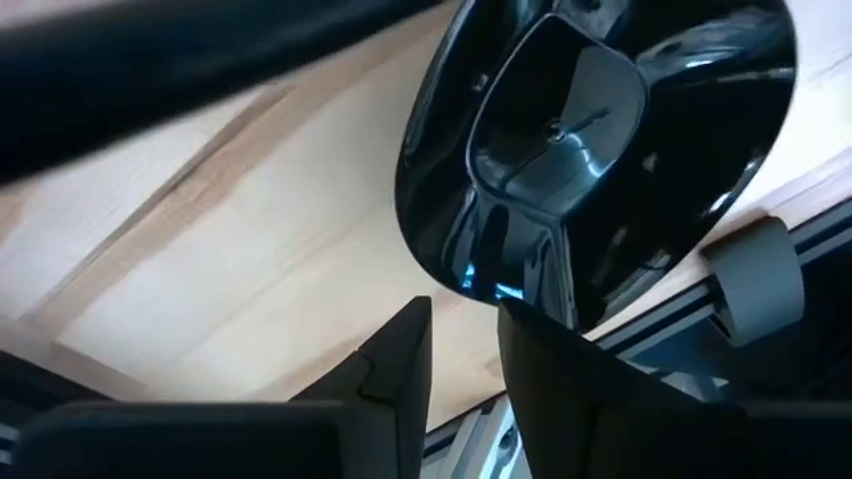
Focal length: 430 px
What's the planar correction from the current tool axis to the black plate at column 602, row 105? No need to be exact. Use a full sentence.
The alignment correction needed for the black plate at column 602, row 105 in the gripper's frame is 0.03 m to the right and 0.05 m up.
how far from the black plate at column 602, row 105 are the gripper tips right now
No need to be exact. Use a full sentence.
From the fingertips, the distance to the black plate at column 602, row 105 comes to 0.06 m.
